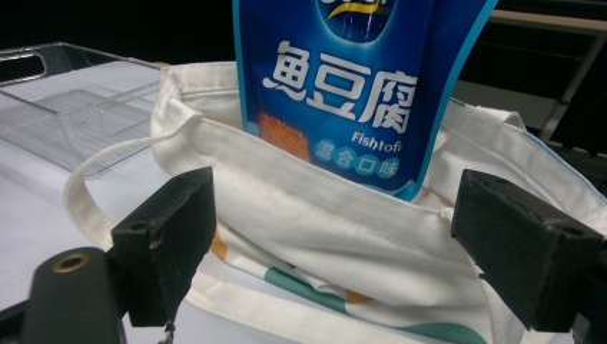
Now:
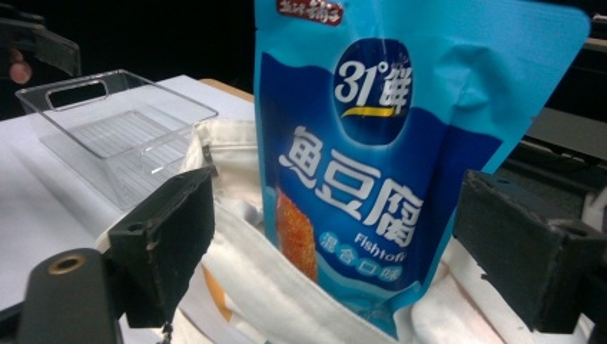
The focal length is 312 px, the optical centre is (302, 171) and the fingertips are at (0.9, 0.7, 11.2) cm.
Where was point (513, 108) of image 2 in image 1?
out of view
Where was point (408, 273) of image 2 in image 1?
[403, 168]
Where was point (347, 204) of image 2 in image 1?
[340, 107]
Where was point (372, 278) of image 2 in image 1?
[372, 177]
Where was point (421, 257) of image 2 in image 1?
[416, 143]
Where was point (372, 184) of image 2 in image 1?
[364, 83]
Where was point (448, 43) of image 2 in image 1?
out of view
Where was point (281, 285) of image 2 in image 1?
[286, 186]
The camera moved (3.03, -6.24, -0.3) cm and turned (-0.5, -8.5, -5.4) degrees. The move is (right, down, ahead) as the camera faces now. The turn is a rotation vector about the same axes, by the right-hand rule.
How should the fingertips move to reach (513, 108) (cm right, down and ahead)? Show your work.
Same point in image 1: out of view, so can't triangulate
Depth by eye ≈ 13.1 cm
Right of the camera = (x - centre x) · depth / focal length = (513 - 302) · 13.1 / 312 = 8.9 cm
Down from the camera = (y - centre y) · depth / focal length = (108 - 171) · 13.1 / 312 = -2.6 cm
Offset = (right, down, depth) - fingertips = (8.9, -2.6, 13.1) - (0.9, 0.7, 11.2) = (8.0, -3.3, 1.9) cm
Between the fingers? no
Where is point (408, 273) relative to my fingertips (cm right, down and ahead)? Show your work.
Same point in image 1: (403, 168)
Lens distortion: small
With the camera's turn undone = (403, 168) rotated by (0.5, 8.5, 5.4) degrees = (457, 177)
Shift in y = 177 - 273 = -96 px
Pixels from centre = 177 - 171 = 6 px
Depth = (focal length · move down - pixels from centre · move ahead) / shift = (312 · (-6.24) - 6 · (-0.3)) / (-96) = (-1946.88 - (-1.8)) / (-96) = -1945.08 / (-96) = 20.3 cm
Right of the camera = (x - centre x) · depth / focal length = (408 - 302) · 20.3 / 312 = 6.9 cm
Down from the camera = (y - centre y) · depth / focal length = (273 - 171) · 20.3 / 312 = 6.6 cm
Offset = (right, down, depth) - fingertips = (6.9, 6.6, 20.3) - (0.9, 0.7, 11.2) = (6.0, 5.9, 9.1) cm
Between the fingers? no
